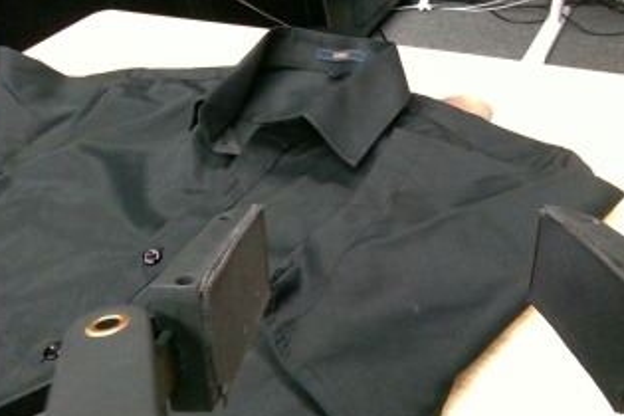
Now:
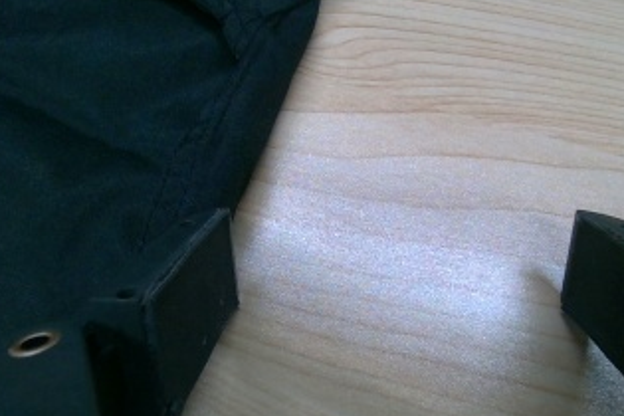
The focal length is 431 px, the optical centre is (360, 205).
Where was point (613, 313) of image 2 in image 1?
on the gripper
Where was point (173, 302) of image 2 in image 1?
on the gripper
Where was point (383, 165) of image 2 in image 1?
out of view
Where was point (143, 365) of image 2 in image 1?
on the gripper
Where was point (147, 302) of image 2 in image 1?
on the gripper
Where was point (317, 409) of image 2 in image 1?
out of view
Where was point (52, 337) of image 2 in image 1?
on the gripper
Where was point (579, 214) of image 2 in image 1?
on the gripper
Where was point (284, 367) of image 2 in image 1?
out of view
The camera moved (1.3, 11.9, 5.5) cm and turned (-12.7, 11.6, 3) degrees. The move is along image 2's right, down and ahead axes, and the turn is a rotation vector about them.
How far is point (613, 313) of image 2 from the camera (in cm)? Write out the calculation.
Match in image 1: it moves with the camera, so can't triangulate
Depth by eye ≈ 7.6 cm
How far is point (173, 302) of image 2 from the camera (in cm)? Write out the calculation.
Match in image 1: it moves with the camera, so can't triangulate
Depth by eye ≈ 6.6 cm
